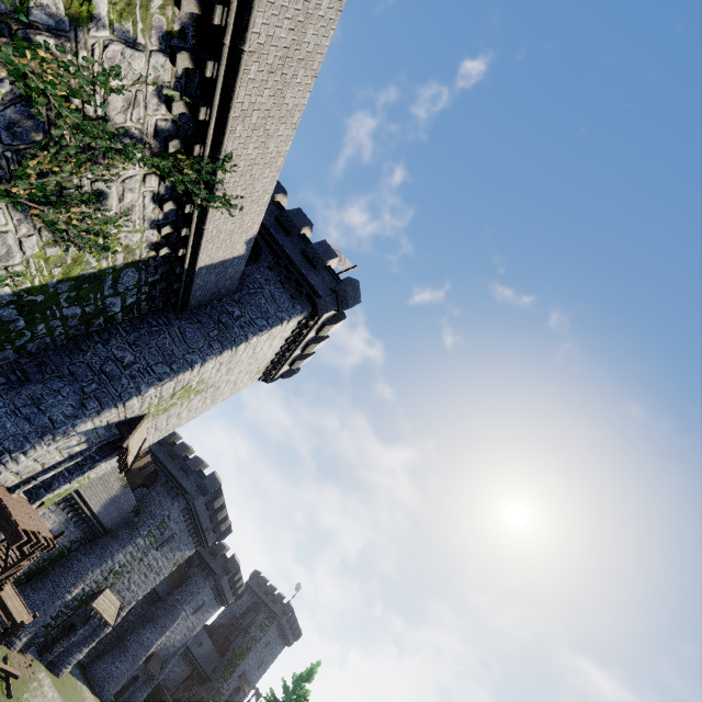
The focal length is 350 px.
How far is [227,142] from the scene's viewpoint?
9367mm

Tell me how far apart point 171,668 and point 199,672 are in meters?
7.25

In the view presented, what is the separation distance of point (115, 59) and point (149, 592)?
51740 millimetres

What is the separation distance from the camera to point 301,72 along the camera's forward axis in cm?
905

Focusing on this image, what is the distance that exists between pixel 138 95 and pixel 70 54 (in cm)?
137

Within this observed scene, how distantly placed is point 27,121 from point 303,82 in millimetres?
6224

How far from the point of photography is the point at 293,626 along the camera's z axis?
67938 mm

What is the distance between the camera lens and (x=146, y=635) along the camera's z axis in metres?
40.4

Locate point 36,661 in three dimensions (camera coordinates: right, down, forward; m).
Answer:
(-24.80, 24.54, 27.70)

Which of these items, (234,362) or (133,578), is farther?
(133,578)

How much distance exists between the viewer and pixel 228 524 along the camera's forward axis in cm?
3991

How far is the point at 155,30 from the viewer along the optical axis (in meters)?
6.72

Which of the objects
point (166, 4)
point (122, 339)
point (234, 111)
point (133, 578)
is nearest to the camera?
point (166, 4)

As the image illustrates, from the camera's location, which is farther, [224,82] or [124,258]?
[124,258]

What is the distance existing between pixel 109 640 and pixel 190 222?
51470 millimetres

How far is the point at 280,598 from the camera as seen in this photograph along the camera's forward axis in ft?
221

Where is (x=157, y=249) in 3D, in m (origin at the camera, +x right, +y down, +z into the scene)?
(-6.44, -3.37, 11.67)

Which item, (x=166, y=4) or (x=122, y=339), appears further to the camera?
(x=122, y=339)

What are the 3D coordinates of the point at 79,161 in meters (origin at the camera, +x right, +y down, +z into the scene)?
(-5.80, -4.04, 7.50)

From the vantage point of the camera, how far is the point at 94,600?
2900cm

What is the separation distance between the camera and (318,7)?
25.9 feet

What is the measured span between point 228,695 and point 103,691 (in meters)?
34.5

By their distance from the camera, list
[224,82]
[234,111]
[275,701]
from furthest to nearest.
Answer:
[275,701]
[234,111]
[224,82]
